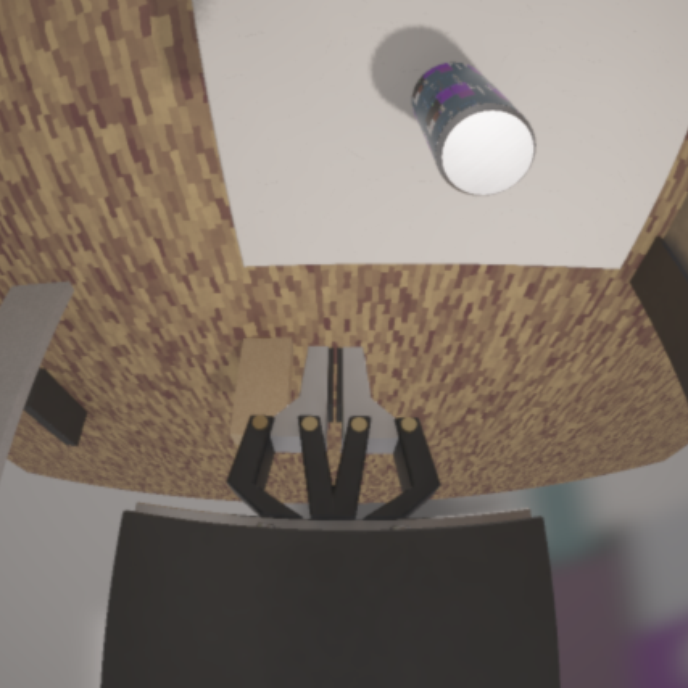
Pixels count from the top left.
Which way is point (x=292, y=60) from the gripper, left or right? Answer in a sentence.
Aligning the TCP with point (x=292, y=60) requires a shift to the left.

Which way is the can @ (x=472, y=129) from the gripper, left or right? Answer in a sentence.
Aligning the TCP with the can @ (x=472, y=129) requires a shift to the right.

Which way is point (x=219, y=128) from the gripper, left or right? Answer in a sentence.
Aligning the TCP with point (x=219, y=128) requires a shift to the left.

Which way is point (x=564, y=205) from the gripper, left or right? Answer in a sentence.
Aligning the TCP with point (x=564, y=205) requires a shift to the right.

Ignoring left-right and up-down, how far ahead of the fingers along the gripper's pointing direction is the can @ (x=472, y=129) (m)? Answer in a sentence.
The approach-axis offset between the TCP and the can @ (x=472, y=129) is 0.163 m.

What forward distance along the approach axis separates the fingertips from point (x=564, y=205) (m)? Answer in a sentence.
Along the gripper's pointing direction, point (x=564, y=205) lies ahead of the fingertips by 0.277 m.

